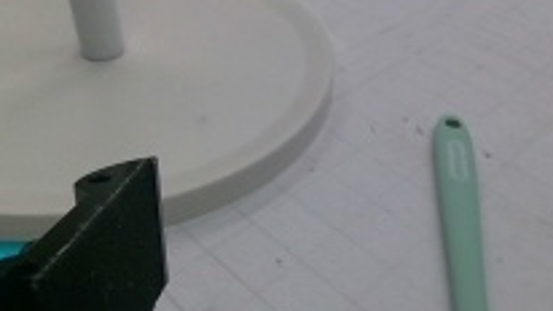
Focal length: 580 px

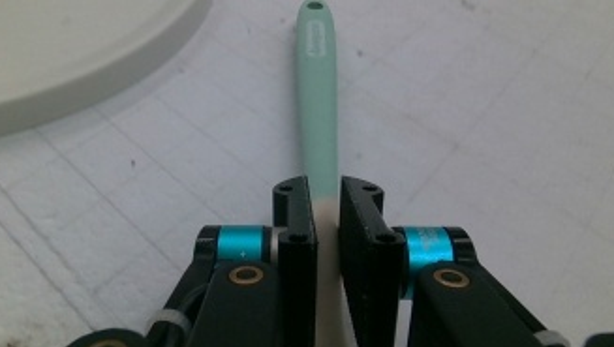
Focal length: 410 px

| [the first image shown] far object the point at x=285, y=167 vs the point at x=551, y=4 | The point at x=551, y=4. |
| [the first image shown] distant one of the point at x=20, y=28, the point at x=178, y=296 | The point at x=20, y=28. |
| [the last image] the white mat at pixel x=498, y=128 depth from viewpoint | 16.0 centimeters. |
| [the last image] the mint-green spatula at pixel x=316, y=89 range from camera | 14.7 centimeters. |
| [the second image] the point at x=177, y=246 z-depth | 11.5 centimeters. |
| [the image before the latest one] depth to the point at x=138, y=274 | 9.4 centimeters. |
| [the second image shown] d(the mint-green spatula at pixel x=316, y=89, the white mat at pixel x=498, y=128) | 7.2 centimeters. |
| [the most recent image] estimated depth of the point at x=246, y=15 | 18.7 centimeters. |
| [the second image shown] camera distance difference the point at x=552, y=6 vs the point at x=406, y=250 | 14.0 centimeters. |
